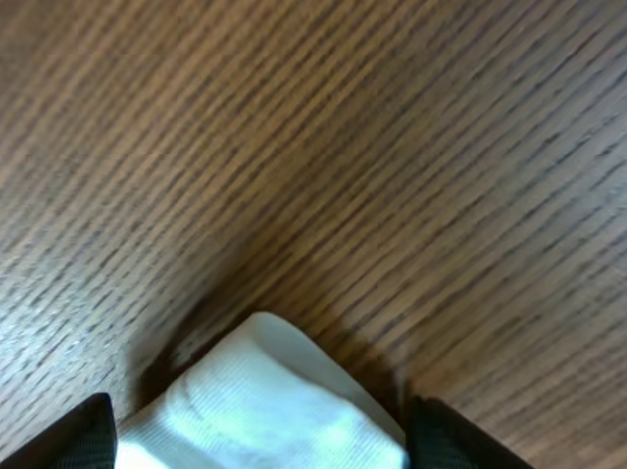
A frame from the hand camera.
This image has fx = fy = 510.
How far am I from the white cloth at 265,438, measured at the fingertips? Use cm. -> 0.4
